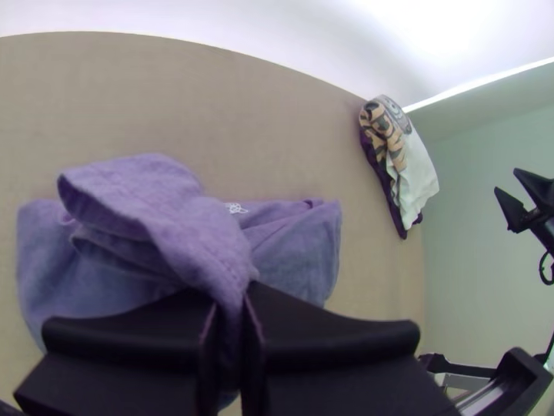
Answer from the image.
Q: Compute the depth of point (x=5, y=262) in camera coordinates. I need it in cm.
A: 14cm
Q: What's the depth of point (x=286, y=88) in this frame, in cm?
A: 42cm
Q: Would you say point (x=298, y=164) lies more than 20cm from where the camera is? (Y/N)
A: Y
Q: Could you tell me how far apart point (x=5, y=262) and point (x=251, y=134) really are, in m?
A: 0.33m
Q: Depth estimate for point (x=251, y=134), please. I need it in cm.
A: 35cm
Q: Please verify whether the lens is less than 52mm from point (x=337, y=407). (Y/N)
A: Y
